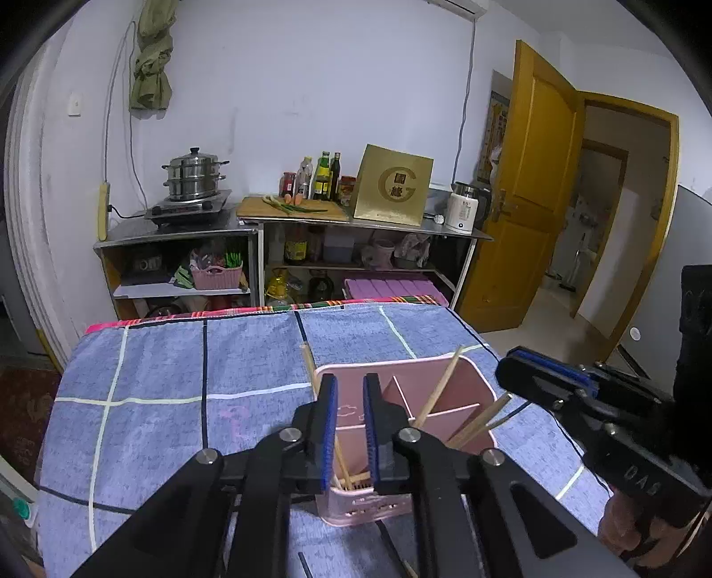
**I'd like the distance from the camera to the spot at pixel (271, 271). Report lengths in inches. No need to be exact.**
about 54 inches

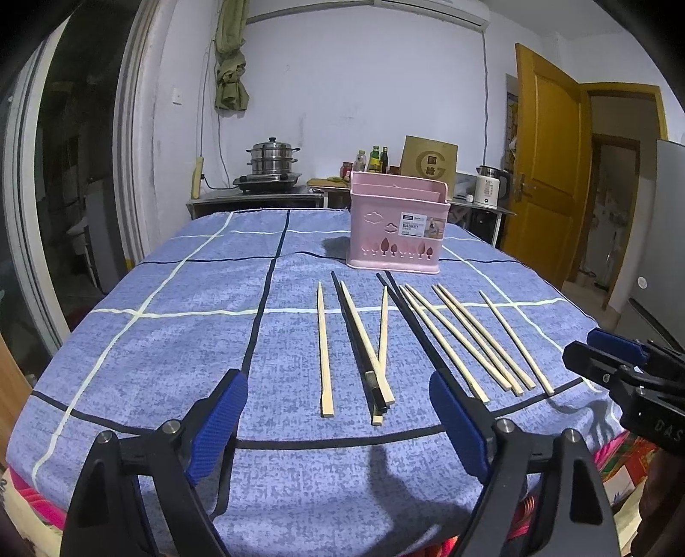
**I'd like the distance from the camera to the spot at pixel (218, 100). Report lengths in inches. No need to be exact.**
about 47 inches

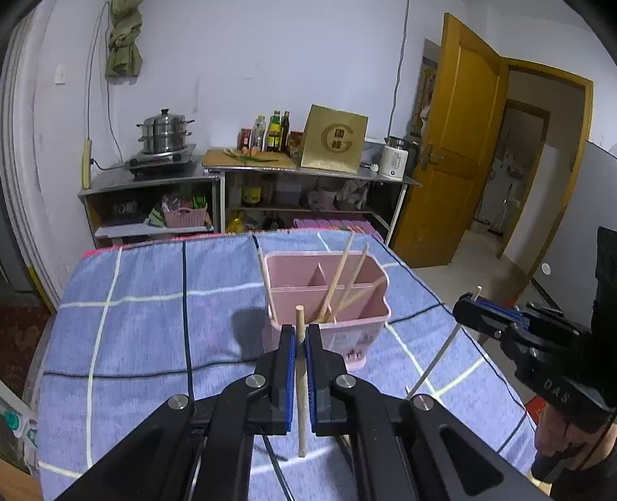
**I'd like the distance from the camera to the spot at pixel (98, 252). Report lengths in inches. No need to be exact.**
about 17 inches

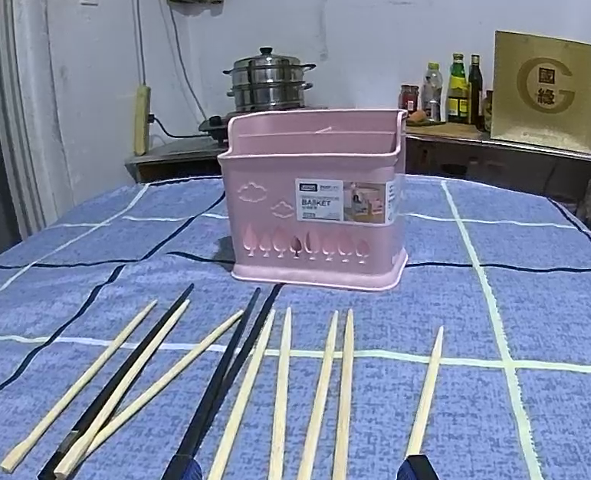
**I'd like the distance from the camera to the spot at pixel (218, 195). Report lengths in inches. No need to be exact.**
about 28 inches

